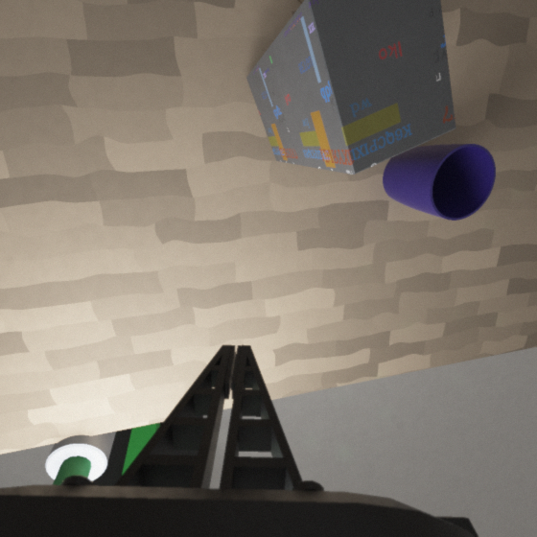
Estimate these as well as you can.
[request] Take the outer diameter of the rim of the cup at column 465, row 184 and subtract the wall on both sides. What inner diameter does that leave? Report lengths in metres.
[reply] 0.08 metres
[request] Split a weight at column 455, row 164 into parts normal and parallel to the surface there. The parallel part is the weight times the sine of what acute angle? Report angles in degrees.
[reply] 87°
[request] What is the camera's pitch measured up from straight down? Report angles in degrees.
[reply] 24°
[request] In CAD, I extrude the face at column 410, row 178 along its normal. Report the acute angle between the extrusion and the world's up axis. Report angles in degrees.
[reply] 89°
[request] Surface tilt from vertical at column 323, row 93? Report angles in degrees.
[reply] 0°
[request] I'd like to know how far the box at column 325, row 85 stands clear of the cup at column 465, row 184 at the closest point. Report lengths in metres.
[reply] 0.09 metres
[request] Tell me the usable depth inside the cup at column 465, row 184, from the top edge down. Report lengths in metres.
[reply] 0.11 metres
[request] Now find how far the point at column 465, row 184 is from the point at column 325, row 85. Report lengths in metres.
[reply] 0.32 metres
